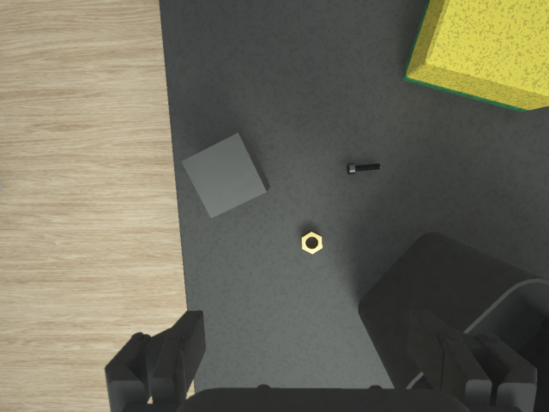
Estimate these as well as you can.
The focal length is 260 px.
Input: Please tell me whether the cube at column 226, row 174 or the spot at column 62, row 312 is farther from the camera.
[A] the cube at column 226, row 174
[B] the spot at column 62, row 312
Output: B
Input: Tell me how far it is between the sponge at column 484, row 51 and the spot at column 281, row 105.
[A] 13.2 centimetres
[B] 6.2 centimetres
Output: A
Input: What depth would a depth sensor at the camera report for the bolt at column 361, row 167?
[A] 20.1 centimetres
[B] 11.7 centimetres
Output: A
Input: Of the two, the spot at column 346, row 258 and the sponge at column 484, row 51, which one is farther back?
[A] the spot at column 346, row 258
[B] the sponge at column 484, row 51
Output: A
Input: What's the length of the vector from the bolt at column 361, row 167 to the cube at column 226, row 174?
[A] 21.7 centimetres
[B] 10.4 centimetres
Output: B
